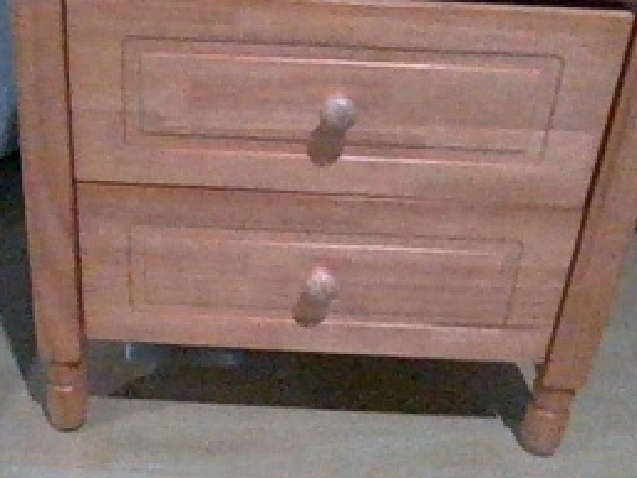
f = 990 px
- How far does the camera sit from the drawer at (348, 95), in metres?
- 0.67 metres.
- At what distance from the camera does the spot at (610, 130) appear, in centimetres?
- 69 centimetres.
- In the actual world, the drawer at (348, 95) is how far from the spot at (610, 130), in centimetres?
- 18 centimetres.
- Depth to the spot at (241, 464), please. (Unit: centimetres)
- 82 centimetres.
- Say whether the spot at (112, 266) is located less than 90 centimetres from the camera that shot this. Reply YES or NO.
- YES.
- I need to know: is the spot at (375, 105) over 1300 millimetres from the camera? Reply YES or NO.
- NO.
